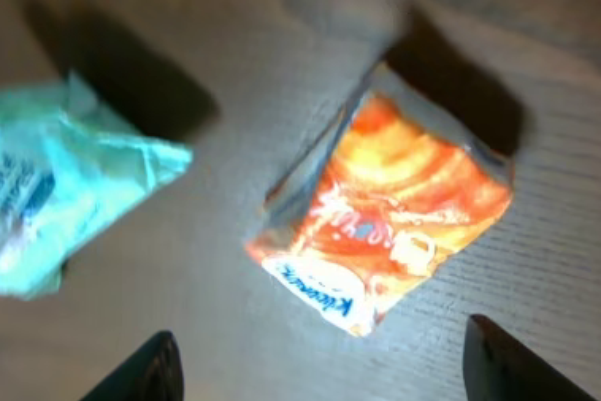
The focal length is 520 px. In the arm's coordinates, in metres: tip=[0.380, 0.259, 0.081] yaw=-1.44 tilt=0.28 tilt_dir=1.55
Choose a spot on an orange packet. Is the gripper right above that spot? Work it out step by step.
Orange packet: at (395, 190)
Going straight down, the gripper lands at: (364, 225)
Error right in the picture ≈ 0.008 m
Error up in the picture ≈ 0.011 m
Picture right, in the arm's axes = (cos(yaw), sin(yaw)) = (cos(-1.44), sin(-1.44)) = (0.130, -0.991)
Picture up, in the arm's axes = (-sin(yaw), cos(yaw)) = (0.991, 0.130)
Move = error right × picture right + error up × picture up = 0.008 × (0.130, -0.991) + 0.011 × (0.991, 0.130) = (0.012, -0.006) m
New position = tip + move = (0.380, 0.259) + (0.012, -0.006) = (0.392, 0.253) m
Length of the move = √(0.012² + (-0.006)²) = 0.013 m
Lined up (within 0.02 m)? 0.013 < 0.02, so yes
